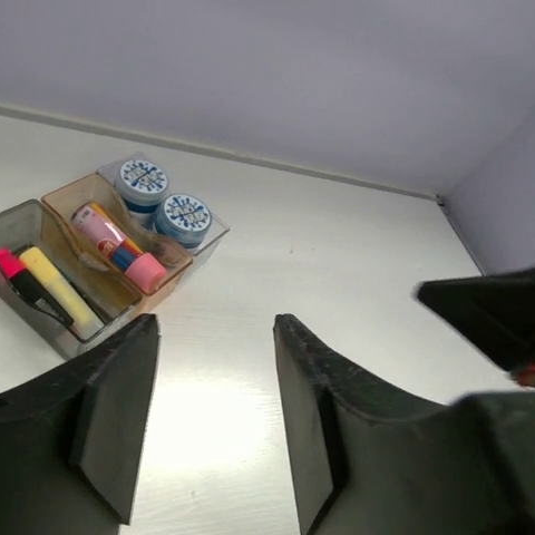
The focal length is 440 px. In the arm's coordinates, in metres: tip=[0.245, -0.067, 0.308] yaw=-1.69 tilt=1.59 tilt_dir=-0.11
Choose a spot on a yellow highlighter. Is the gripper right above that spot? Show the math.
Yellow highlighter: pixel (86, 323)
Where the gripper would land: (85, 509)
Offset right in the picture: about -0.036 m
Offset up in the picture: about 0.162 m
Picture right, in the arm's axes = (cos(yaw), sin(yaw)) = (cos(-1.69), sin(-1.69)) = (-0.119, -0.993)
Picture up, in the arm's axes = (-sin(yaw), cos(yaw)) = (0.993, -0.119)
Move = offset right * picture right + offset up * picture up = -0.036 * (-0.119, -0.993) + 0.162 * (0.993, -0.119) = (0.165, 0.016) m
Target = tip + move = (0.245, -0.067) + (0.165, 0.016) = (0.410, -0.051) m
Length of the move = sqrt(0.165^2 + 0.016^2) = 0.166 m
Lined up (within 0.02 m)? 0.166 >= 0.02, so no
